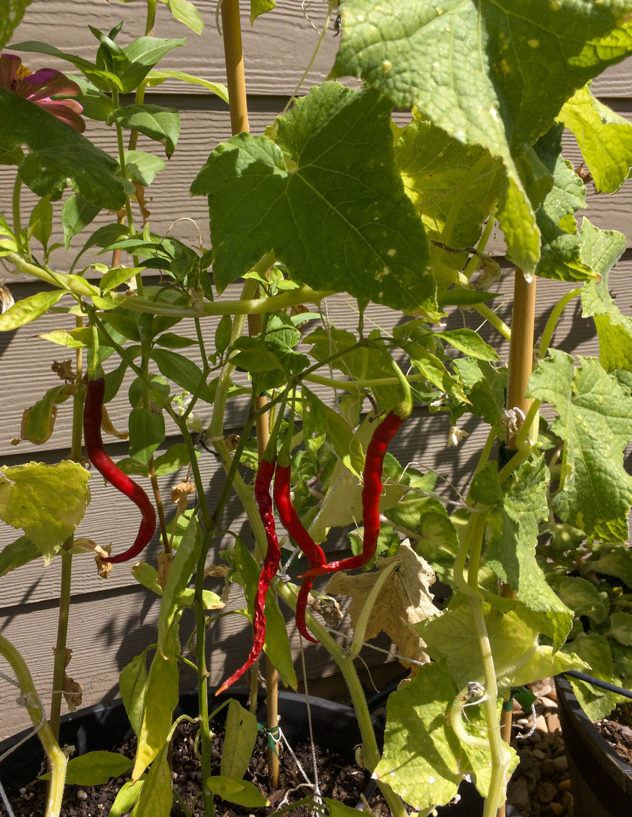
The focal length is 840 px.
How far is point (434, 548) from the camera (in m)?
0.641
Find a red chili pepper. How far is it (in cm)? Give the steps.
Position in the image: (266, 569)
Edges: (223, 691), (272, 463)
Apparent size = sqrt((272 - 223)**2 + (691 - 463)**2) = 233 px
True size ~ 13.0 cm
Depth = focal length * true size / apparent size = 840 * 13.0 / 233 = 46.9 cm
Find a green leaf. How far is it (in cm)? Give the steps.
Position in the image: (324, 198)
Edges: (223, 143), (434, 286)
Apparent size = sqrt((434 - 223)**2 + (286 - 143)**2) = 255 px
True size ~ 11.5 cm
Depth = focal length * true size / apparent size = 840 * 11.5 / 255 = 37.9 cm
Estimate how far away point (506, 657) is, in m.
0.542
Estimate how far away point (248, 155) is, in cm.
39.0
